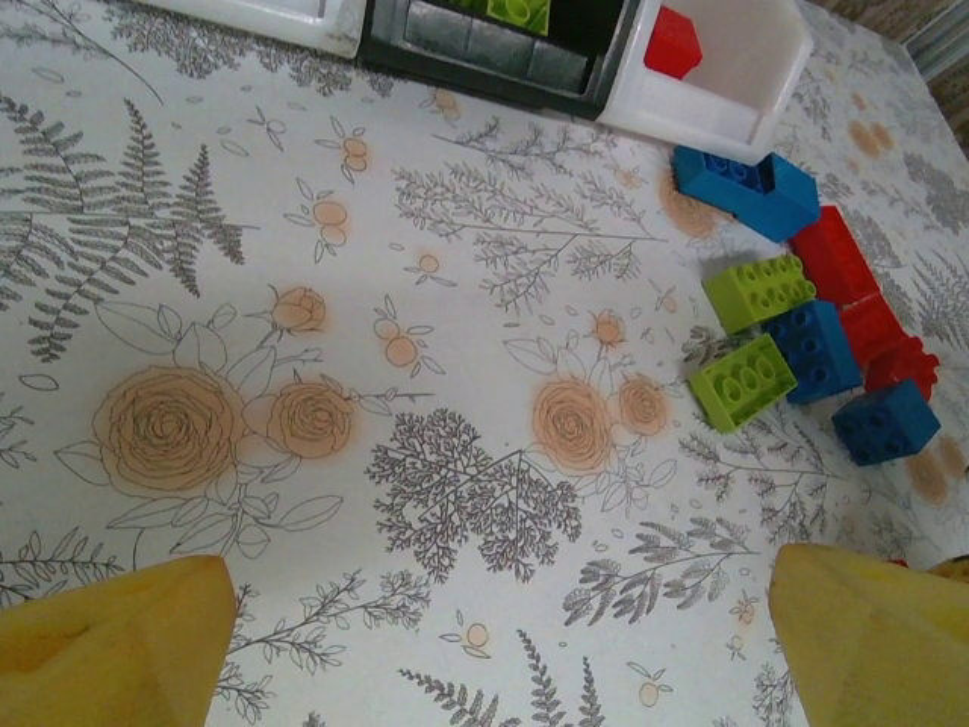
Tell me: right or left, which direction moves the gripper toward the green brick at 751,377? Answer: Right.
Moving right, would the blue lego at 809,336 be retreating from the gripper? Write 1 for yes and 0 for no. Answer: 1
Does forward motion of 18 in put the gripper's fingertips on the far side of the point level with the green brick at 751,377? Write 1 for yes and 0 for no. Answer: 1
